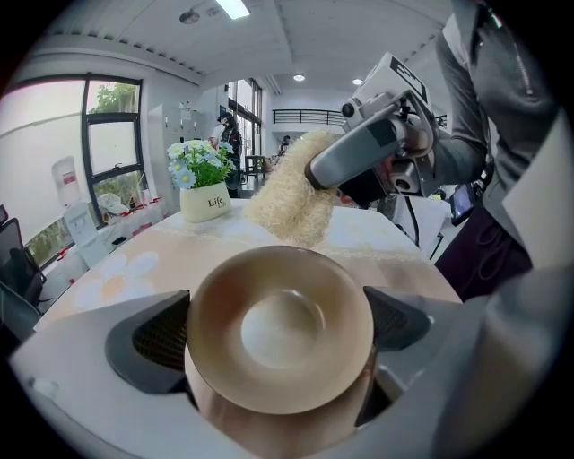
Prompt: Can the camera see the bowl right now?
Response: Yes

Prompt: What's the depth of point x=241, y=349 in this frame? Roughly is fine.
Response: Around 8 cm

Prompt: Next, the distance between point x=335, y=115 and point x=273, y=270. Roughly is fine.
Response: Around 510 cm

